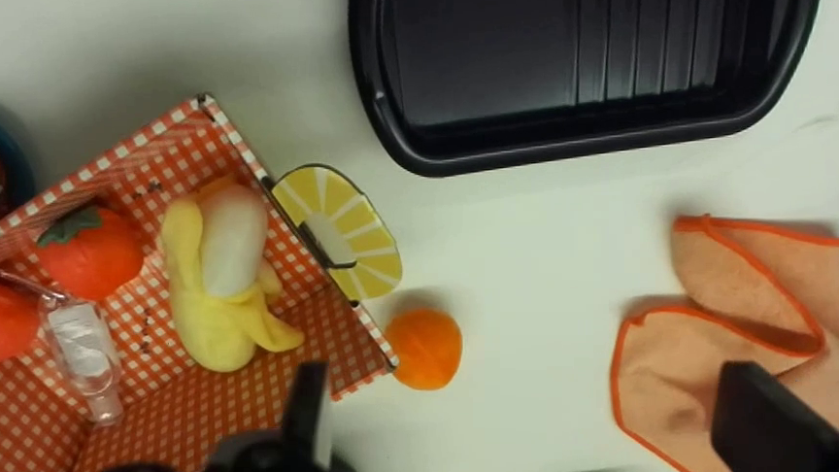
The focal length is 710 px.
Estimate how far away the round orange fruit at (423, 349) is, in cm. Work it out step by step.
Physical size ≈ 5.6 cm
Edges: (423, 307), (423, 390)
Size in pixels = 390 - 307 = 83 px
Depth = focal length · physical size / size in pixels = 710 · 5.6 / 83 = 47.9 cm
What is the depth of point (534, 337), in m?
0.515
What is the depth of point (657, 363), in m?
0.528
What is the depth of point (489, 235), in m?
0.472
